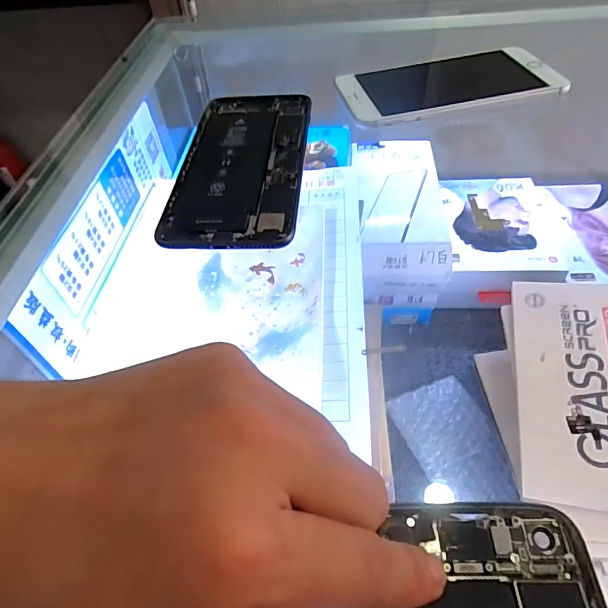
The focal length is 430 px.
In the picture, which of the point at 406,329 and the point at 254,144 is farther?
the point at 406,329

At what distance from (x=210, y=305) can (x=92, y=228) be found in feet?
0.37

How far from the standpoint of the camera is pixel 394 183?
19.21 inches

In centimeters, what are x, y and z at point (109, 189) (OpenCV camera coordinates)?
(-16.6, -9.8, 36.4)

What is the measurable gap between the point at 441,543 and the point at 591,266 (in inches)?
18.28

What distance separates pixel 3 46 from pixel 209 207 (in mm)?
1574

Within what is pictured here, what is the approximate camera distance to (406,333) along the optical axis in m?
0.52

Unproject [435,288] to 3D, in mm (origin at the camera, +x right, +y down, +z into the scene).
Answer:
(141, -17, 461)

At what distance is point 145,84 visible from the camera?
1.292ft

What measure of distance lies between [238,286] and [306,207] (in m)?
0.11

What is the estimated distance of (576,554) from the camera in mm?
127

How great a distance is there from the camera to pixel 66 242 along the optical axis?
0.31 m

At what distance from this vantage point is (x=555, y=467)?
33.4 centimetres

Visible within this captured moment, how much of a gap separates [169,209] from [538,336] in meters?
0.35

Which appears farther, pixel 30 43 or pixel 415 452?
pixel 30 43

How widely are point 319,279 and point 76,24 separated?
1.41 metres

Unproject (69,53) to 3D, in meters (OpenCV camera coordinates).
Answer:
(-0.716, -0.766, 1.308)

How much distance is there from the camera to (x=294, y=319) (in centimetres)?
32.4

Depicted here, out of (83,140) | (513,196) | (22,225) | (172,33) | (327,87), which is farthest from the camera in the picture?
(327,87)

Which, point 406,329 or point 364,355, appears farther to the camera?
point 406,329

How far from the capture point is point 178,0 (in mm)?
1172

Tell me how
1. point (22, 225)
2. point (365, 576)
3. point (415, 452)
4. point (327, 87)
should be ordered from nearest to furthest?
point (365, 576) → point (22, 225) → point (415, 452) → point (327, 87)

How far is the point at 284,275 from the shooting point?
13.84 inches
